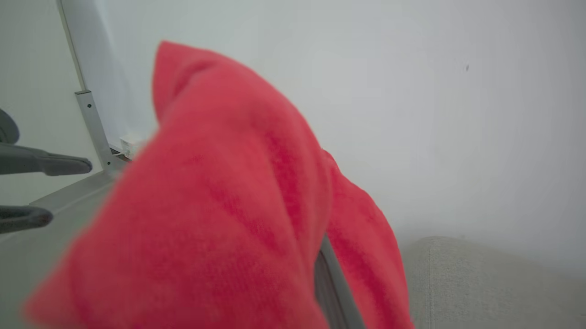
The surface at <432, 239> and the seat at <480, 283>: which of them is farther from the lens?
A) the seat at <480, 283> B) the surface at <432, 239>
Answer:
B)
The surface at <82, 142> is how far from the camera?
A) 29.0 in B) 50.1 in
Answer:
A)
From where the camera is, is the surface at <478, 37> the more distant one compared to the surface at <215, 28>?
A) No B) Yes
Answer:
A)
